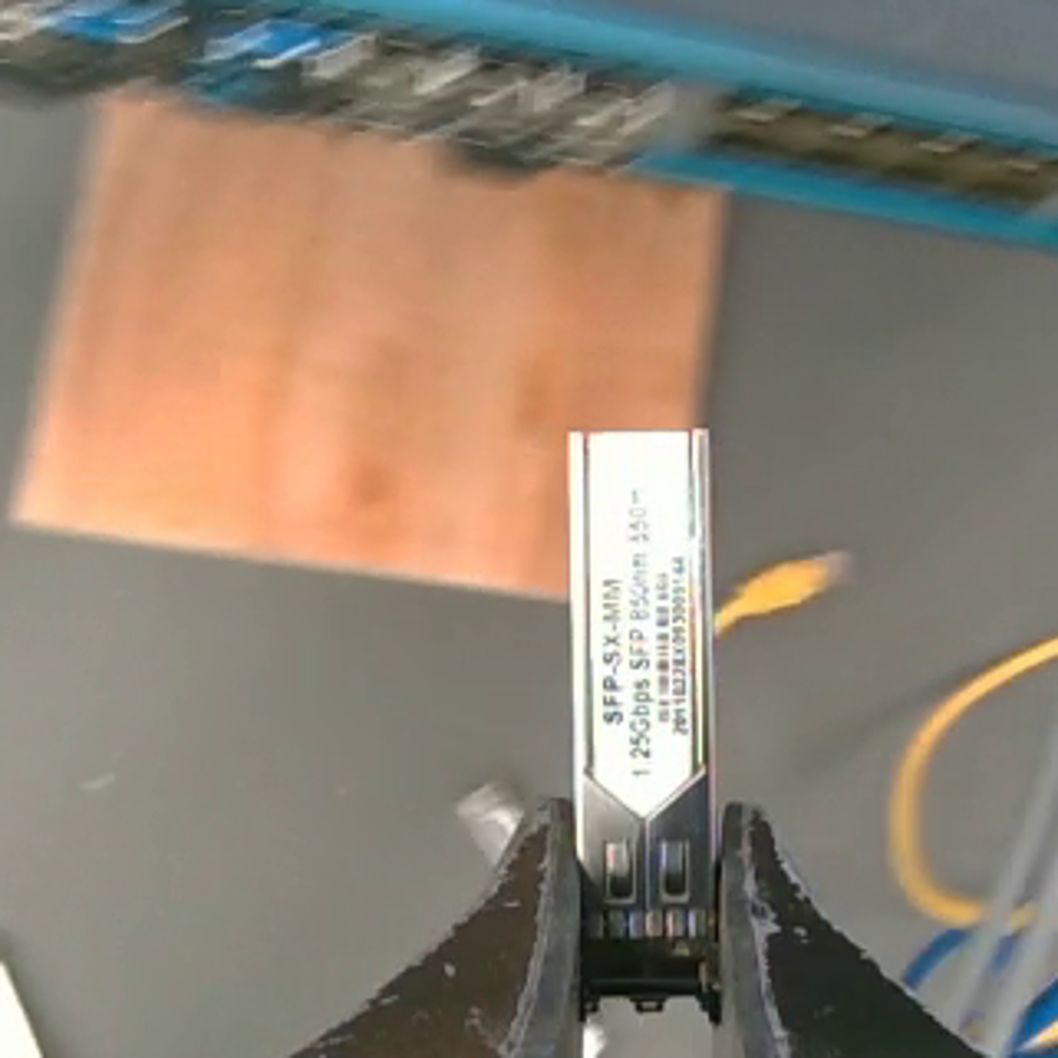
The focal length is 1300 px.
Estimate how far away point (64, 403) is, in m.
0.43
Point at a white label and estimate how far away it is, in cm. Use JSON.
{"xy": [641, 472], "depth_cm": 12.1}
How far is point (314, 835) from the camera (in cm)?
43.8
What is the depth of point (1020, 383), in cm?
50.0
